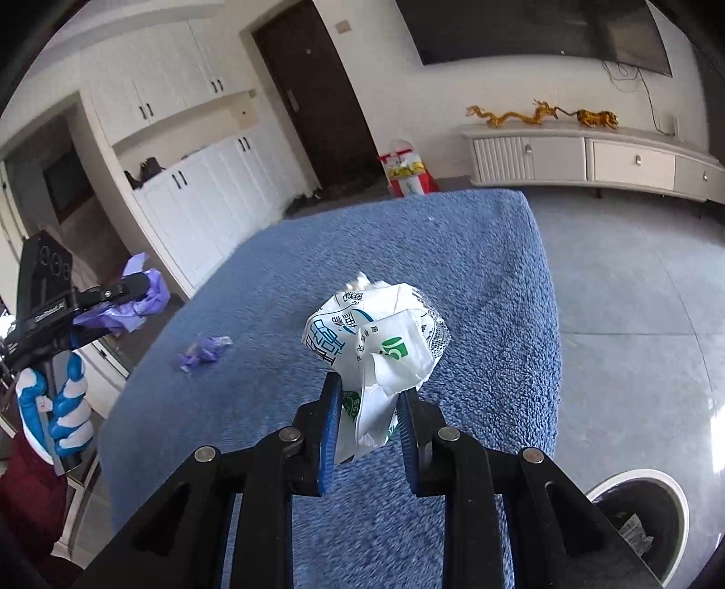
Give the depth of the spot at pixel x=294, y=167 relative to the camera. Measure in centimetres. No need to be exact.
roughly 237 cm
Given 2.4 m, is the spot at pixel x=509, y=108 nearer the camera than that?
yes
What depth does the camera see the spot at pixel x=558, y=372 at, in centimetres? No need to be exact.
roughly 16 cm
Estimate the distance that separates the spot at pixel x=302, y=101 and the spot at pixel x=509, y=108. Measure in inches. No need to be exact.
roughly 74 in
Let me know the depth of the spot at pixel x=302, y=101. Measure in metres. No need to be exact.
roughly 2.02 m
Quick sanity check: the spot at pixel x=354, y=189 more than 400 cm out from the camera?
no
